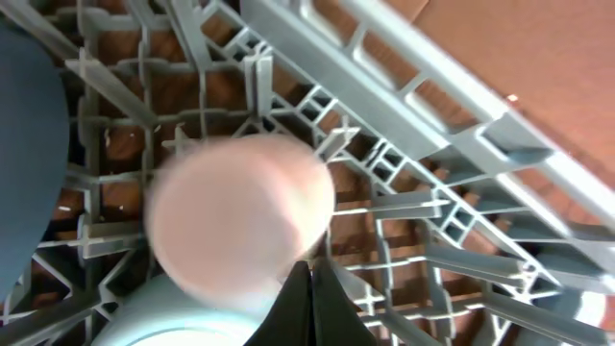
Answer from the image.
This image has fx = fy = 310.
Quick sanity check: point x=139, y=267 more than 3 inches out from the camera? Yes
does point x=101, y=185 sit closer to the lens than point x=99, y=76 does No
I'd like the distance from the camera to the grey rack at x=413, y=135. 7.8 inches
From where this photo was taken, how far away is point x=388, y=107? 7.5 inches
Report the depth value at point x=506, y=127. 6.1 inches
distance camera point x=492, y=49 10.3 inches
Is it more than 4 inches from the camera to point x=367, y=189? Yes
